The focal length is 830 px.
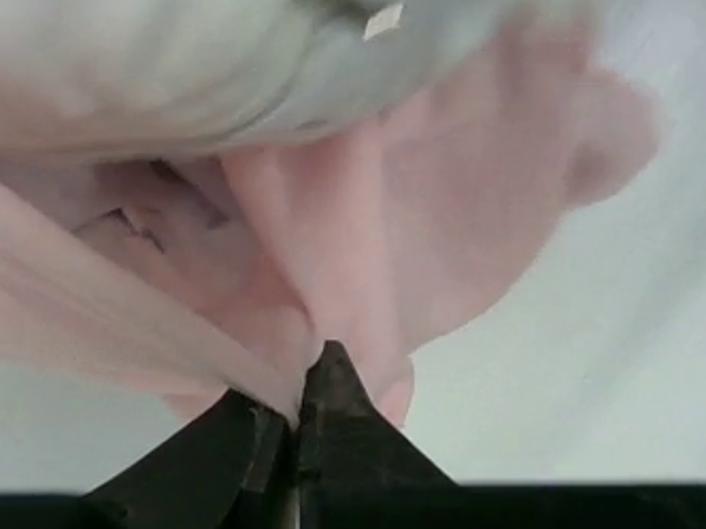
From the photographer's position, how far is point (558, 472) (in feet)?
1.065

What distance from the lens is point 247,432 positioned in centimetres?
10.2

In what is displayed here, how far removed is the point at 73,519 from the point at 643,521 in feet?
0.086

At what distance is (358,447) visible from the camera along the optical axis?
0.311 ft

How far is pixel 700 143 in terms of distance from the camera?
29.8cm

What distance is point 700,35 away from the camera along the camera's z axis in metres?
0.288

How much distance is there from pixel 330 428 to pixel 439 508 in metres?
0.068

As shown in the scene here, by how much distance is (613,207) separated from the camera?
0.300 meters

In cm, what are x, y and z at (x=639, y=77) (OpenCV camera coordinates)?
(9.9, -6.5, 28.9)

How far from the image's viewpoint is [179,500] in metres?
0.079

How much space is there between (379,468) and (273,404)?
0.102 feet

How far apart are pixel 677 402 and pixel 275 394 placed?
0.816 feet

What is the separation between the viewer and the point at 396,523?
37 millimetres

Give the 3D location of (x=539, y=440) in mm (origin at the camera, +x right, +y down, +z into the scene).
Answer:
(71, 68, 320)

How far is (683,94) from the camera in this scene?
0.959ft

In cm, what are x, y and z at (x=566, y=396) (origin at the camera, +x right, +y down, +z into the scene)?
(8.1, 5.0, 31.6)
